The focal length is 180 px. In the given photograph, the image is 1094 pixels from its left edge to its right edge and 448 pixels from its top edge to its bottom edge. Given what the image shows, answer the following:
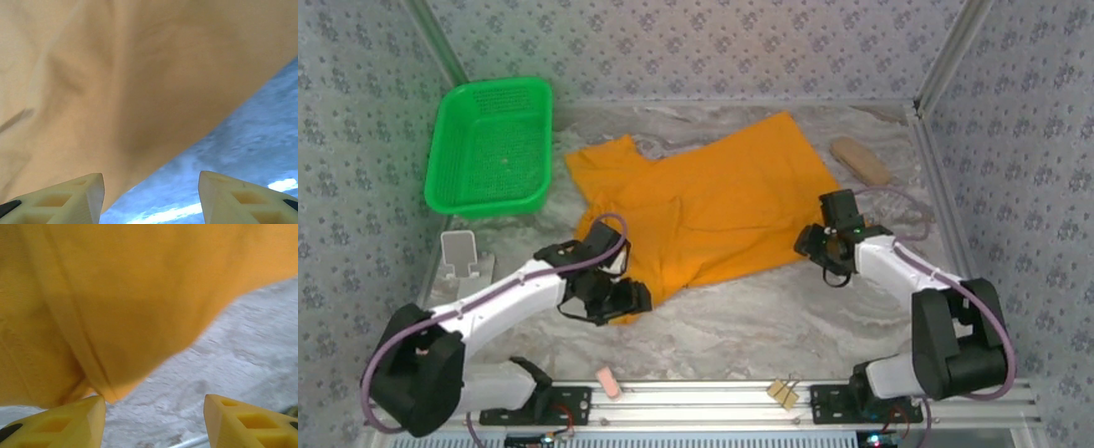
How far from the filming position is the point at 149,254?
7.5cm

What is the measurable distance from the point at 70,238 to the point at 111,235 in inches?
0.57

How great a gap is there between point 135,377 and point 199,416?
12.4cm

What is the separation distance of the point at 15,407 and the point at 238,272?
14.3 cm

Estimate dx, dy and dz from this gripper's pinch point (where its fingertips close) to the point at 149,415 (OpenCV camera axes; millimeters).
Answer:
(-3, 33, 63)

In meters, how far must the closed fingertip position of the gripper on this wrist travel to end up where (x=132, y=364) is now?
0.023

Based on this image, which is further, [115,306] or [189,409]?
[189,409]

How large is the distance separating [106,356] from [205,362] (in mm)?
95

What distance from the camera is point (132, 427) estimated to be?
154 millimetres

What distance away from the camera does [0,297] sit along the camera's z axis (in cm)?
7.3

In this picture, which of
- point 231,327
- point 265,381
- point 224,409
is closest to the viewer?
point 224,409

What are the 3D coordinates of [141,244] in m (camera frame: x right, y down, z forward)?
(-0.004, -0.036, 0.072)

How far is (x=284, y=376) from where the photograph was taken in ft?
0.727

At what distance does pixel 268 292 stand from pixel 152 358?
11.5 cm

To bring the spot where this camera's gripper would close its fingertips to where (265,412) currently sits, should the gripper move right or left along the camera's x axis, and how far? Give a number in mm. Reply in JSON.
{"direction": "right", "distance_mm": 43}

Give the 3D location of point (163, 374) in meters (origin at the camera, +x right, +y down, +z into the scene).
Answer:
(0.009, 0.029, 0.139)

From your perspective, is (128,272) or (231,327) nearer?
(128,272)

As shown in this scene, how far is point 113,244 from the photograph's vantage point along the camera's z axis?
0.068 meters

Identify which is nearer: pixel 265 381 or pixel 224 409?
pixel 224 409

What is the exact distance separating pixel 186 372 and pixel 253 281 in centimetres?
8.1

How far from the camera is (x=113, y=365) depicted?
0.089 meters

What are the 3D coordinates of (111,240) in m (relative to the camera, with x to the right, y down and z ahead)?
(-0.015, -0.036, 0.067)

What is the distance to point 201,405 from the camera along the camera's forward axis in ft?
0.587

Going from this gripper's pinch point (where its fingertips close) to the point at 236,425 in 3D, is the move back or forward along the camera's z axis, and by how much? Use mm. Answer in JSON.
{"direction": "back", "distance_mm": 32}

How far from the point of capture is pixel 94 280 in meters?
0.071

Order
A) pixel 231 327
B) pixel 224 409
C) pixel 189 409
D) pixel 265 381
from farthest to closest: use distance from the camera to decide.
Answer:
pixel 265 381 > pixel 189 409 > pixel 231 327 > pixel 224 409

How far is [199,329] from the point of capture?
98mm
